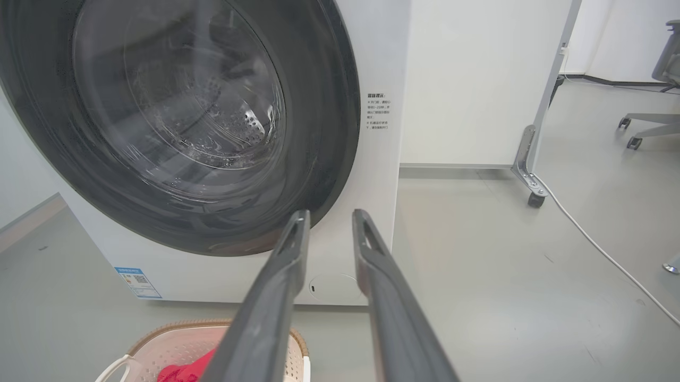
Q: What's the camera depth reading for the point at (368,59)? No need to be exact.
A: 298 mm
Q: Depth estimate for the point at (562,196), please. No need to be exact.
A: 908 mm
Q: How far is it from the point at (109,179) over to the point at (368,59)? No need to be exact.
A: 418 mm
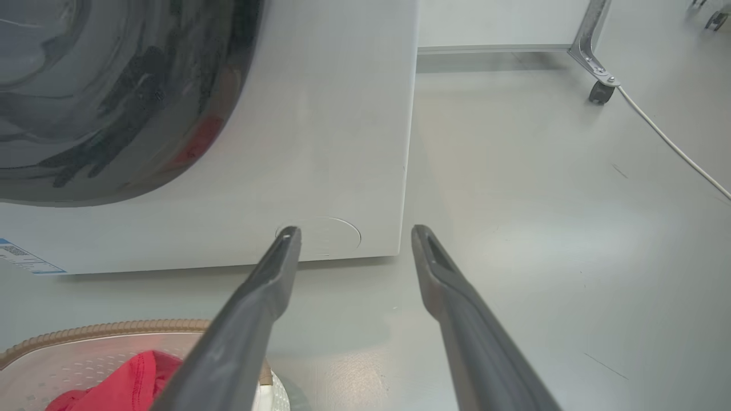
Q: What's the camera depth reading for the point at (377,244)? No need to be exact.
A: 366 mm
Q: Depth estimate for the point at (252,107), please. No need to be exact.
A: 199 mm
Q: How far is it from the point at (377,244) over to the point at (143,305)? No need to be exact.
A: 366 mm
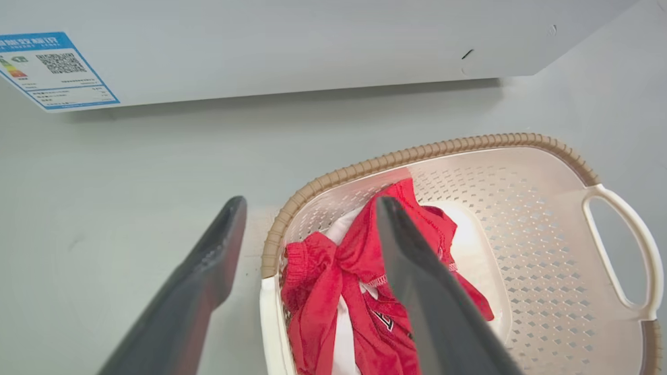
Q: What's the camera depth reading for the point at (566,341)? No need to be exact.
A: 309 mm
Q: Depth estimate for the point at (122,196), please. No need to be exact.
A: 310 mm
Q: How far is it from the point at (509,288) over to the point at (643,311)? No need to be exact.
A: 115 mm
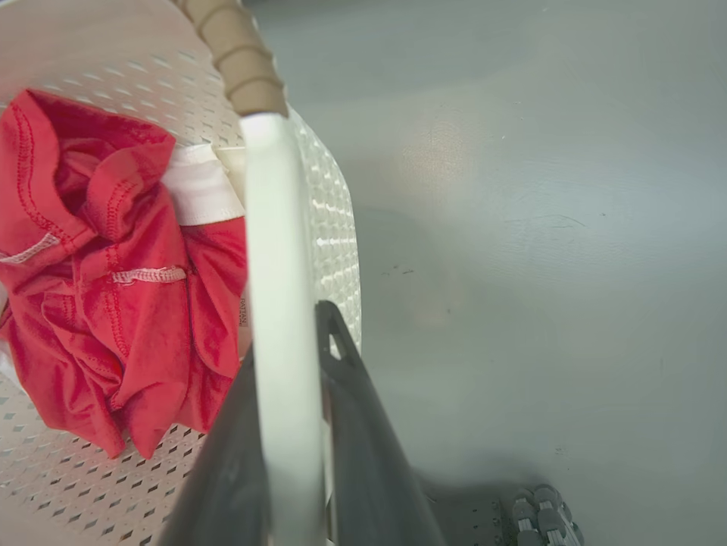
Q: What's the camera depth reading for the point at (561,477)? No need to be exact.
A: 399 mm
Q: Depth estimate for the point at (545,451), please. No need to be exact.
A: 403 mm
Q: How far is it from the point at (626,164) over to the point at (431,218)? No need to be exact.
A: 177 mm
